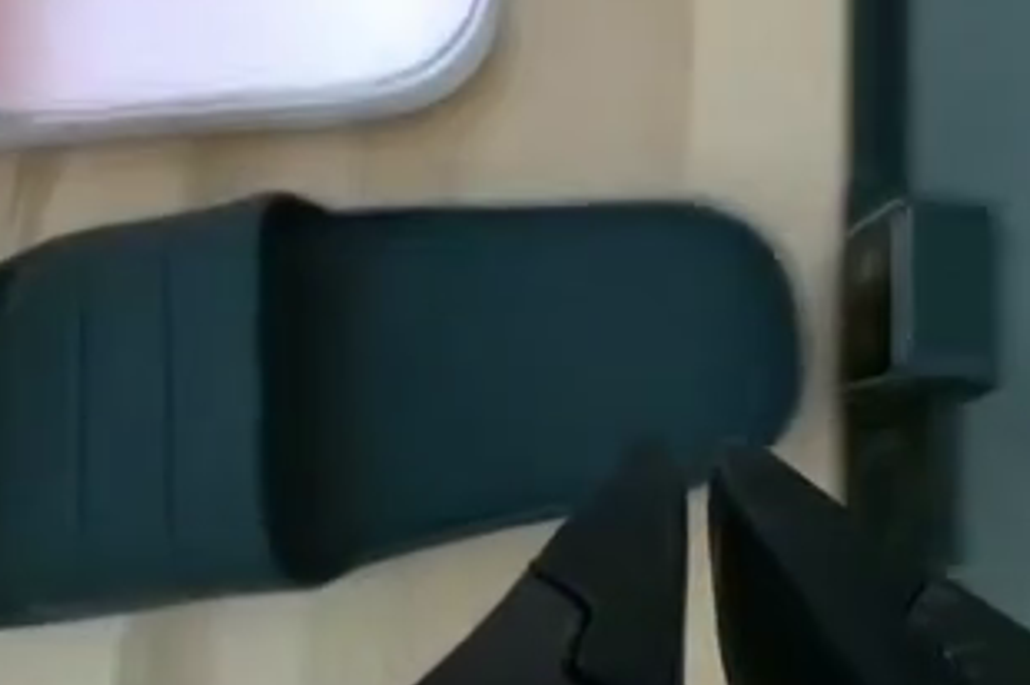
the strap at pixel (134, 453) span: 3in
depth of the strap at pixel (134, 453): 9in
